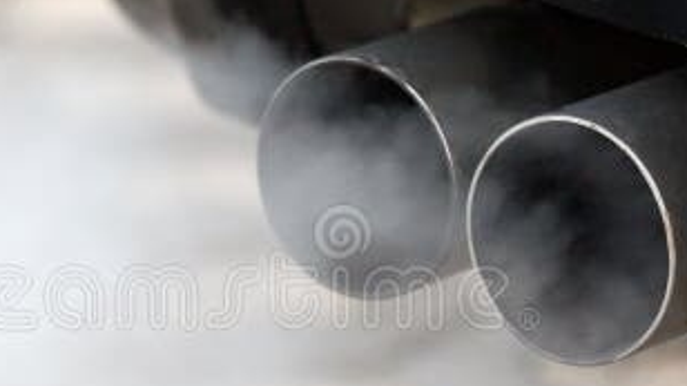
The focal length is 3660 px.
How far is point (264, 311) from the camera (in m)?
1.702
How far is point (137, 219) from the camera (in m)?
1.762
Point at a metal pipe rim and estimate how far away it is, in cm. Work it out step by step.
Position in the image: (659, 213)
Endpoints: (529, 119), (634, 353)
Size in pixels = √((634 − 529)² + (353 − 119)²) = 256 px
Actual size ≈ 7.4 cm
Distance from the camera = focal length × actual size / size in pixels = 3660 × 7.4 / 256 = 105.8 cm
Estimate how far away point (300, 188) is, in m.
1.182
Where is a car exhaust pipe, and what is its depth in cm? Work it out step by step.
Position in the image: (420, 134)
Endpoints: (273, 228), (594, 23)
Size in pixels = √((594 − 273)² + (228 − 23)²) = 381 px
Actual size ≈ 12.1 cm
Distance from the camera = focal length × actual size / size in pixels = 3660 × 12.1 / 381 = 116.2 cm
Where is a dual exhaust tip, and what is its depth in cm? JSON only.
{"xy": [554, 181], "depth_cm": 112.4}
